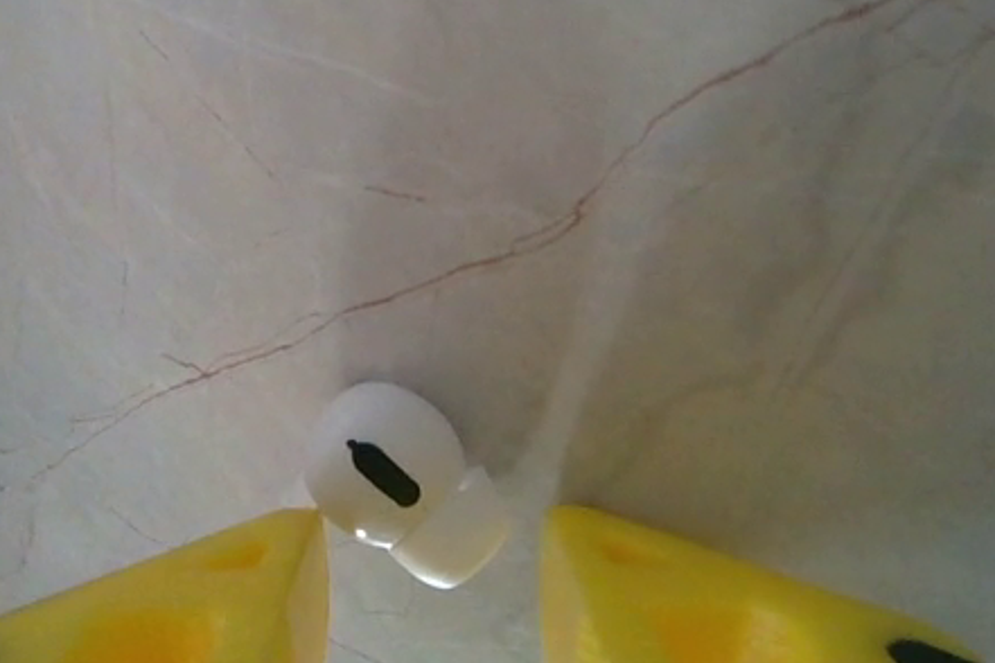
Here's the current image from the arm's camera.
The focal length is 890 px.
In the real world, the longest dimension of the white earbud is about 0.023 metres.
The z-distance from the camera to the white earbud is 0.092 metres.
In reality, the white earbud is 0.016 metres wide.
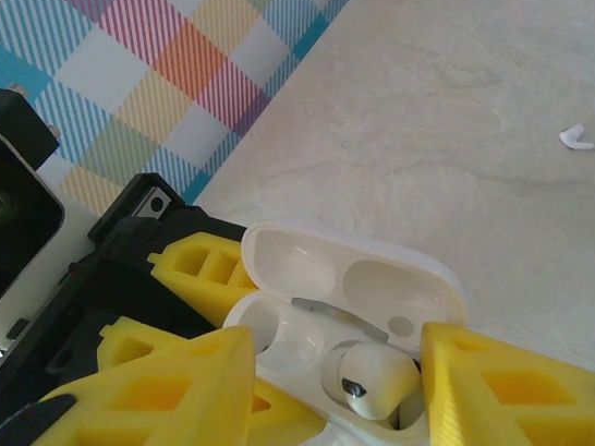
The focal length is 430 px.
The z-distance from the camera to the charging case is 0.105 metres.
In reality, the earbud is 0.016 metres wide.
